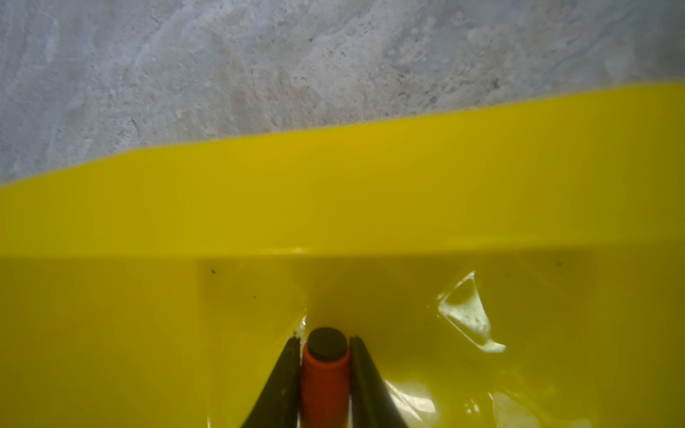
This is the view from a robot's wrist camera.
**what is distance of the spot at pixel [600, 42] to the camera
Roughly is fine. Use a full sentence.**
The depth of the spot at pixel [600, 42] is 83 millimetres.

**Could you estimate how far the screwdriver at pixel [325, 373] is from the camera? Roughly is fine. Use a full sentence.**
The screwdriver at pixel [325, 373] has a depth from the camera of 73 millimetres.

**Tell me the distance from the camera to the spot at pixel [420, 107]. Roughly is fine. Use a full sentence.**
Measured from the camera, the spot at pixel [420, 107] is 95 millimetres away.

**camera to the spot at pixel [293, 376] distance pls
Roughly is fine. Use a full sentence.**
The spot at pixel [293, 376] appears at a camera distance of 73 millimetres.

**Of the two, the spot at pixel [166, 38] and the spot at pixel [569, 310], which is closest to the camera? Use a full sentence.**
Comparing the spot at pixel [166, 38] and the spot at pixel [569, 310], the smaller distance from the camera belongs to the spot at pixel [569, 310].

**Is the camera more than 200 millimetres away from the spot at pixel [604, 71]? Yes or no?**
No.

